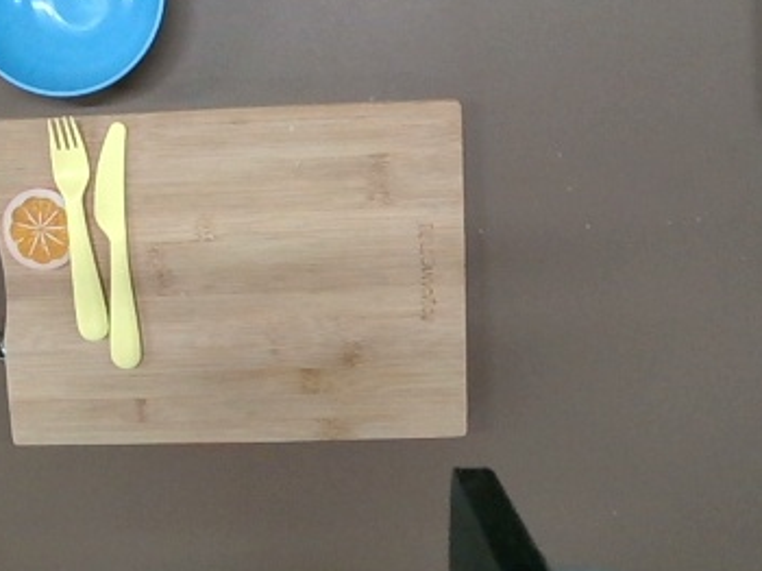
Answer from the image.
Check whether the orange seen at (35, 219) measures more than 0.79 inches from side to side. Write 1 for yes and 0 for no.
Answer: 1
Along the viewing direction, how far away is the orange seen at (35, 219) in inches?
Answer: The orange seen at (35, 219) has a depth from the camera of 23.3 inches.
